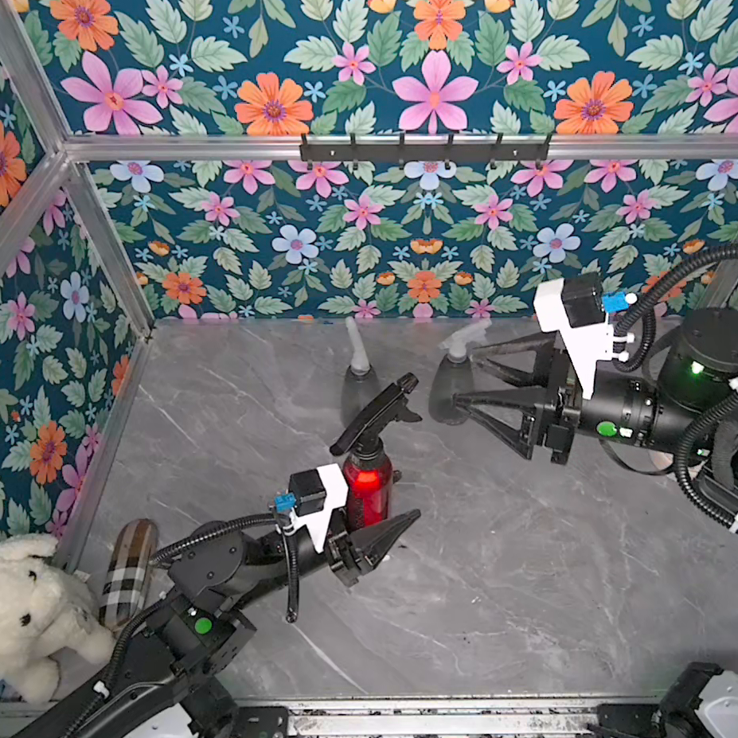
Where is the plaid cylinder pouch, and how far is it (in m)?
(126, 584), 0.848 m
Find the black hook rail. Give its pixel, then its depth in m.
(353, 153), 0.934 m
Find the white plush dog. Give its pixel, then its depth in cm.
(17, 612), 68.0 cm
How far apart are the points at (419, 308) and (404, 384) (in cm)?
76.4
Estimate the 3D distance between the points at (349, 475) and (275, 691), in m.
0.448
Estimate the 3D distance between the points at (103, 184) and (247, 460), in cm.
54.4
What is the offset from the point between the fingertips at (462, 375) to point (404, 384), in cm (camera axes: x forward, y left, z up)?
-2.2, 5.2, -0.8
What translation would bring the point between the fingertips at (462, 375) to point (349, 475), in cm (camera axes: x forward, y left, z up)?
1.7, 10.2, -9.2
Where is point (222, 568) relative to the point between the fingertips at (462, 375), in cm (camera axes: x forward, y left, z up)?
-1.2, 21.0, -16.7
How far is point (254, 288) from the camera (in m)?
1.202
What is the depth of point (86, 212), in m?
1.029
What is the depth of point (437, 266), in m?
1.166
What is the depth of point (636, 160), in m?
0.993
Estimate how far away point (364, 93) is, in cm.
89.6
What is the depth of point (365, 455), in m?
0.508
